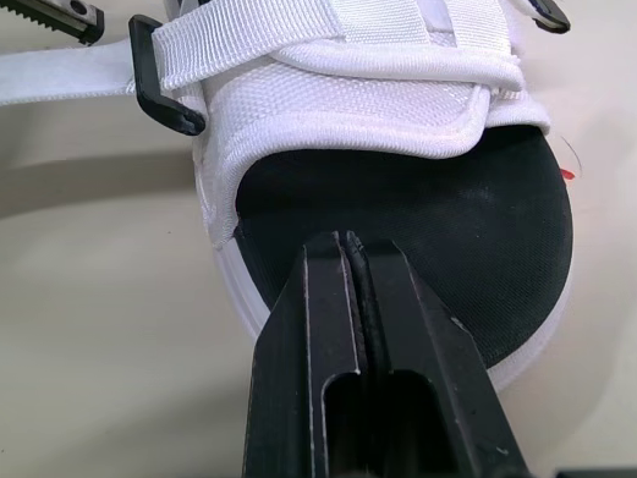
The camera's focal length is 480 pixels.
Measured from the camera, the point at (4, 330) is 4.1 in away.
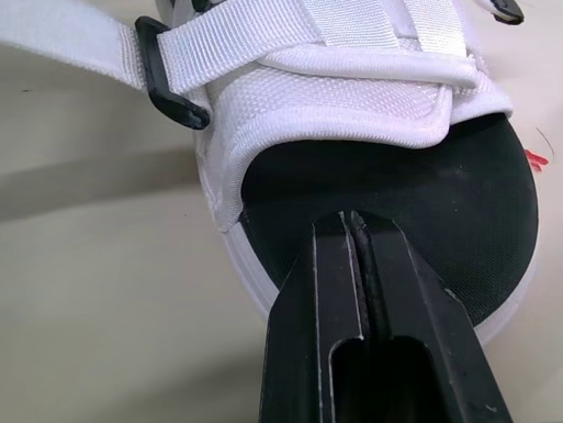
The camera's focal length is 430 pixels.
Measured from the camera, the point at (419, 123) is 3.8 in away.
